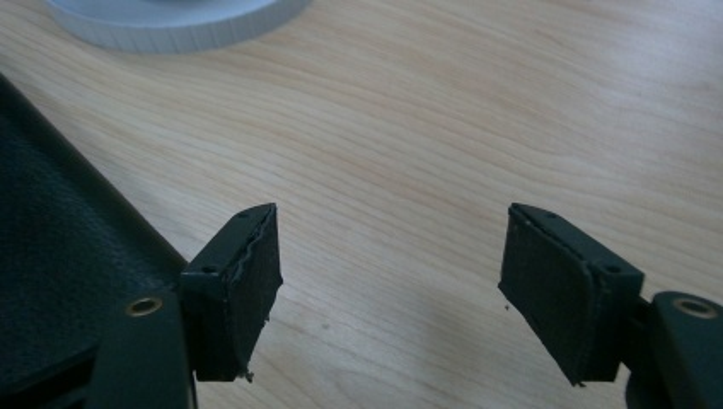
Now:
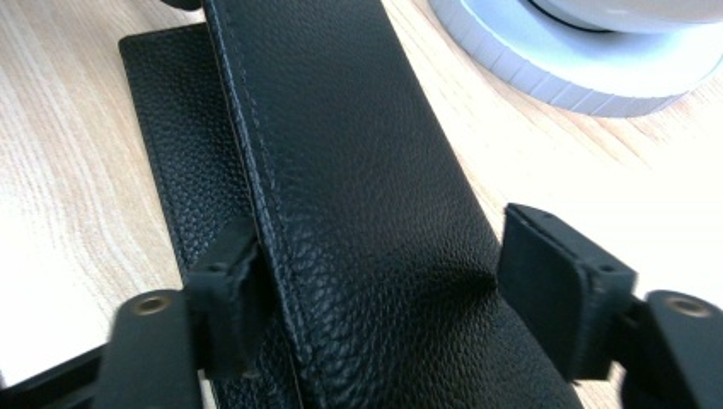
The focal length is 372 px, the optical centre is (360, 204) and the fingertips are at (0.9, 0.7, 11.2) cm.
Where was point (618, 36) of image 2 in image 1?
out of view
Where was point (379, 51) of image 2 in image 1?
out of view
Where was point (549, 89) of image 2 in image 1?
[166, 41]
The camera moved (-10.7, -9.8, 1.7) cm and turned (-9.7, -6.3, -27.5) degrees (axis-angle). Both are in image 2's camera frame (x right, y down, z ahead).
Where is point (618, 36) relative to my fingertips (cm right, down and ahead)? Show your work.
Same point in image 1: out of view, so can't triangulate
Estimated depth: about 17.1 cm
Right of the camera: about 12.0 cm
Down from the camera: about -7.8 cm
Offset = (right, down, depth) - fingertips = (12.0, -7.8, 17.1) - (0.9, 0.7, 11.2) = (11.1, -8.5, 5.9) cm
Between the fingers? no
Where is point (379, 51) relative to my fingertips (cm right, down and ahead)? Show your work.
Same point in image 1: out of view, so can't triangulate
Estimated depth: about 11.3 cm
Right of the camera = (x - centre x) * depth / focal length = (379 - 360) * 11.3 / 372 = 0.6 cm
Down from the camera = (y - centre y) * depth / focal length = (51 - 204) * 11.3 / 372 = -4.6 cm
Offset = (right, down, depth) - fingertips = (0.6, -4.6, 11.3) - (0.9, 0.7, 11.2) = (-0.3, -5.3, 0.1) cm
Between the fingers? no
